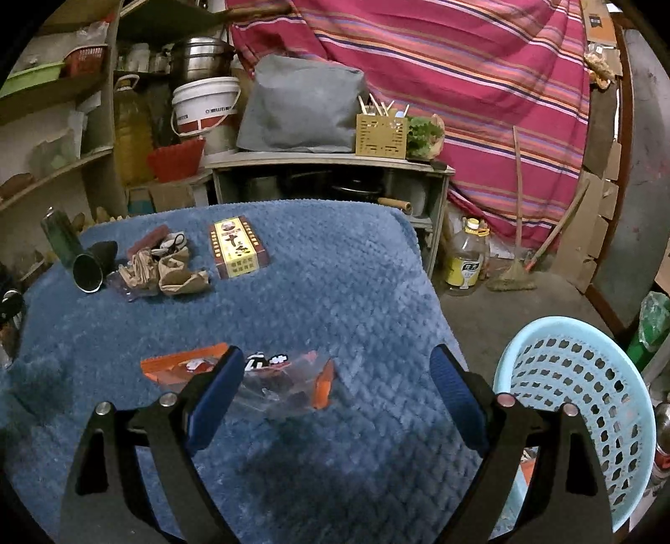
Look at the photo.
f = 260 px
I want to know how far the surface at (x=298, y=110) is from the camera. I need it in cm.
70.0
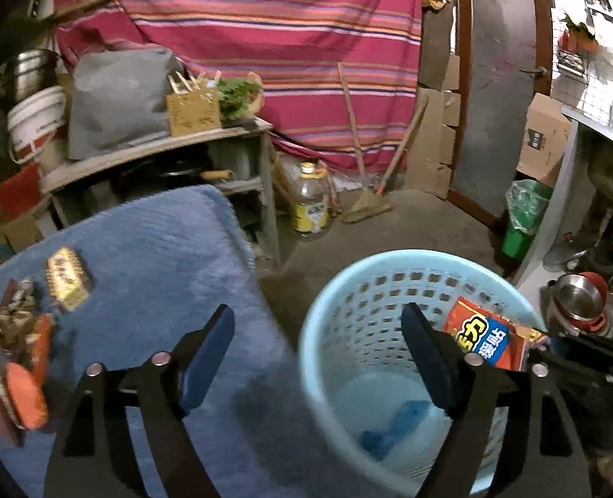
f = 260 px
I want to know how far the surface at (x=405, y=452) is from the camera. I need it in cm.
26.1
